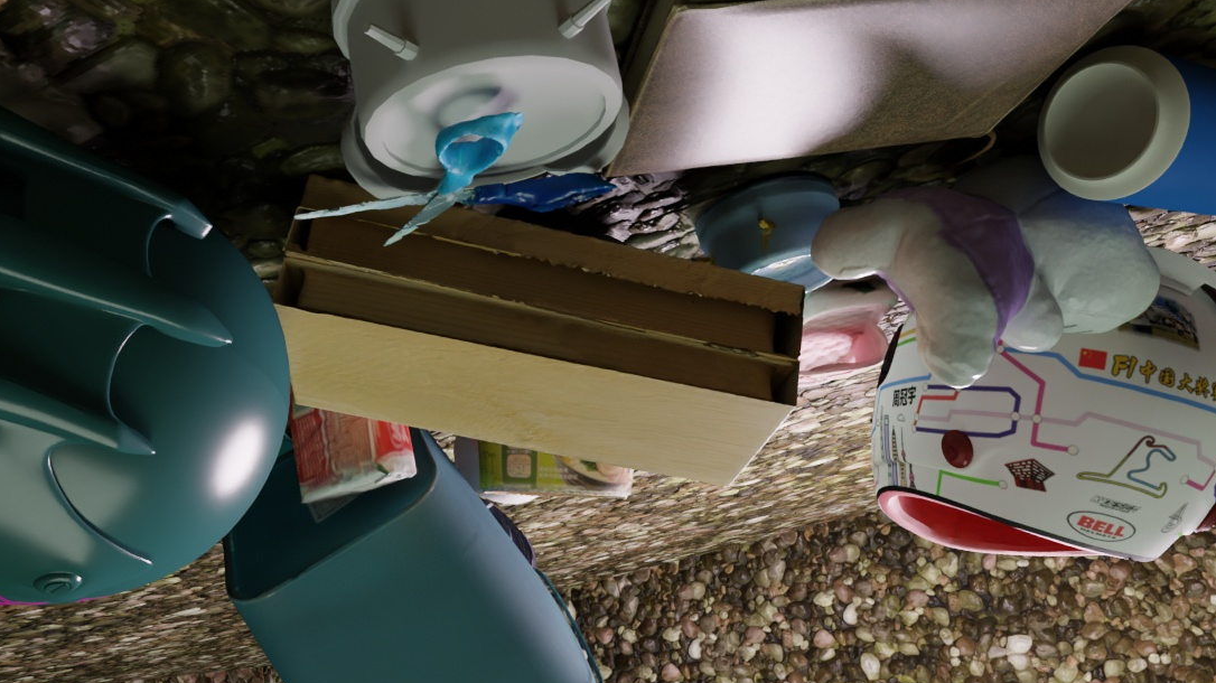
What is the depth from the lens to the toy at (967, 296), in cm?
58.3
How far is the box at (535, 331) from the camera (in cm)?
53.3
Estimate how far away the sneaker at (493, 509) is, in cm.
88.4
